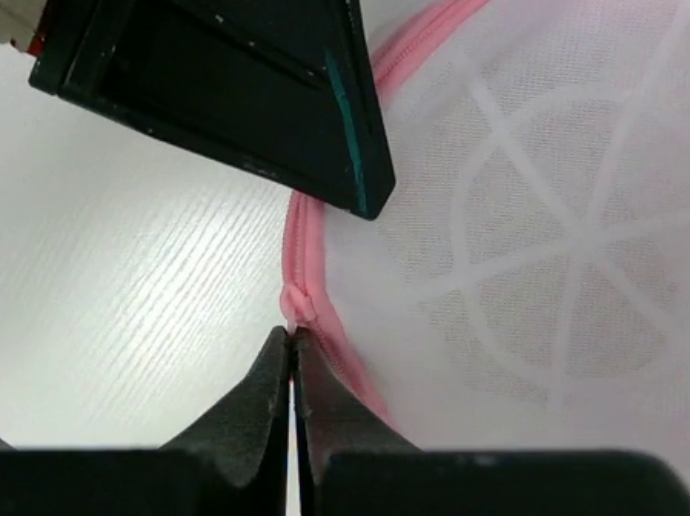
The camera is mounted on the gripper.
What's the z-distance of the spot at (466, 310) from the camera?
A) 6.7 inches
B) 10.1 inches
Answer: B
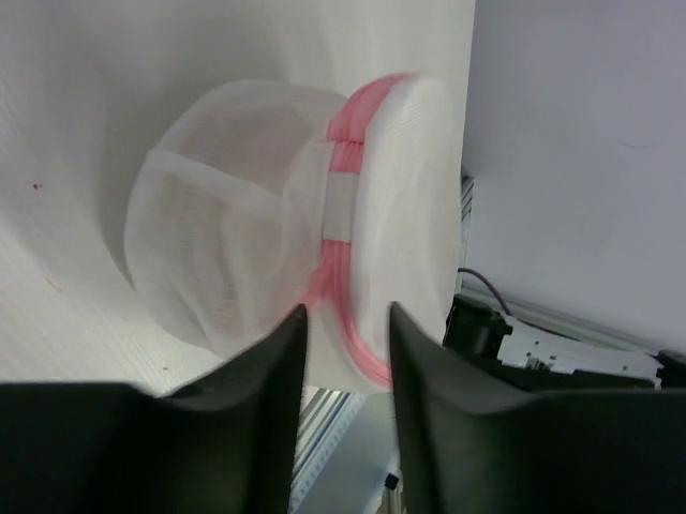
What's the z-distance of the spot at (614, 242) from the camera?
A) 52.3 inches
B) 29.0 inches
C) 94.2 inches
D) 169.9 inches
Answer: B
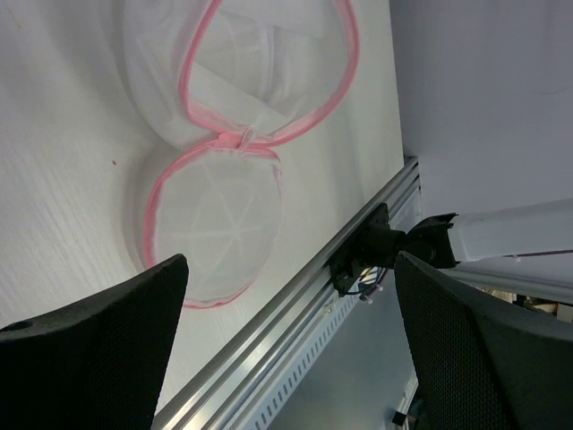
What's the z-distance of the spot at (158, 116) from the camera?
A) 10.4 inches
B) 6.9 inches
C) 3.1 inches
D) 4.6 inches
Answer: A
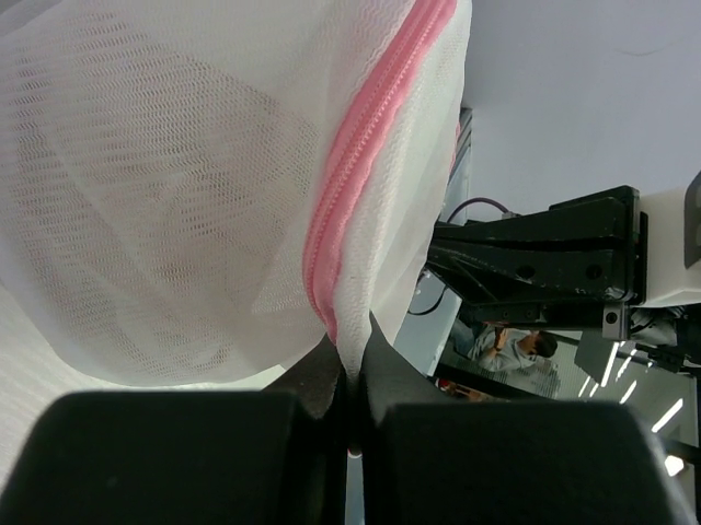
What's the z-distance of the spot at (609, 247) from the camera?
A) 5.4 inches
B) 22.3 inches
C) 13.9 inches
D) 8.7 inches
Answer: D
